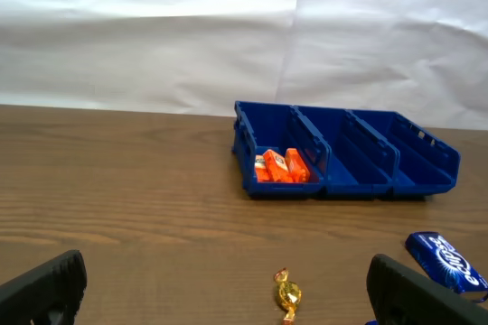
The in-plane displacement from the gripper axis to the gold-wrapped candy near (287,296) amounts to 5.6 cm to the right and 14.9 cm down.
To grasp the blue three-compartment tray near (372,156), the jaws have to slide right.
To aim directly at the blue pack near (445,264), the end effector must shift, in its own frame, down.
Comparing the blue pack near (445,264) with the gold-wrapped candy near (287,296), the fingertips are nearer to the gold-wrapped candy.
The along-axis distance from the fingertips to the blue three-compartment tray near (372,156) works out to 31.7 cm.
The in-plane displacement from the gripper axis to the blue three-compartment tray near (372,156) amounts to 21.0 cm to the right and 10.4 cm down.
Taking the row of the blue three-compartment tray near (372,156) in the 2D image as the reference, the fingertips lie below it.
